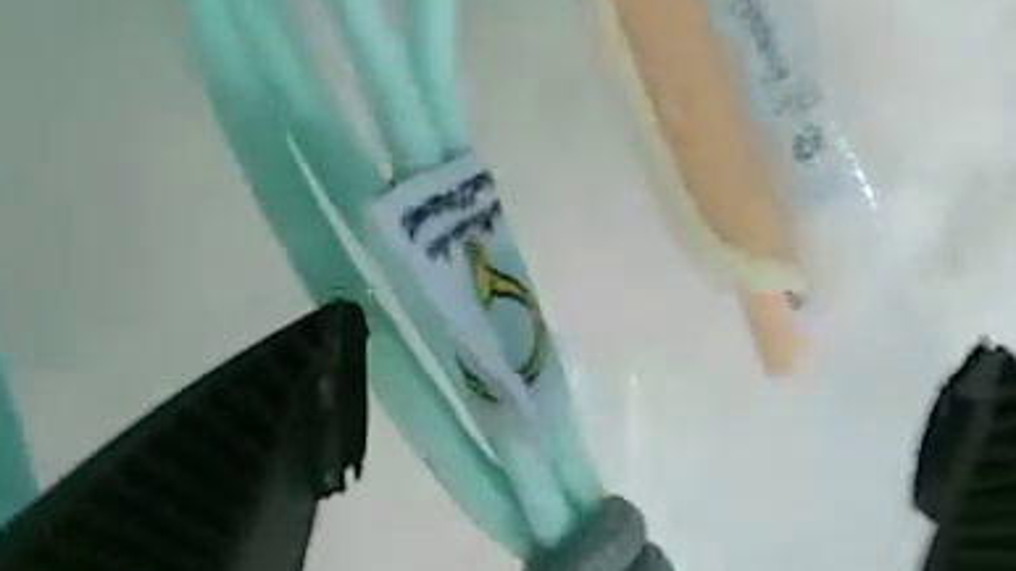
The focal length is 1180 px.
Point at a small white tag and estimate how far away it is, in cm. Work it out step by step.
Position in the image: (440, 222)
Edge pixels: (418, 175), (545, 403)
Span in pixels = sqrt((545 - 418)^2 + (403 - 175)^2) = 261 px
Physical span ≈ 2.8 cm
Depth = focal length * physical span / span in pixels = 1180 * 2.8 / 261 = 12.7 cm
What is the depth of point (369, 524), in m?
0.252
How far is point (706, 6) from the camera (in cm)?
21.3
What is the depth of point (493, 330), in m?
0.127
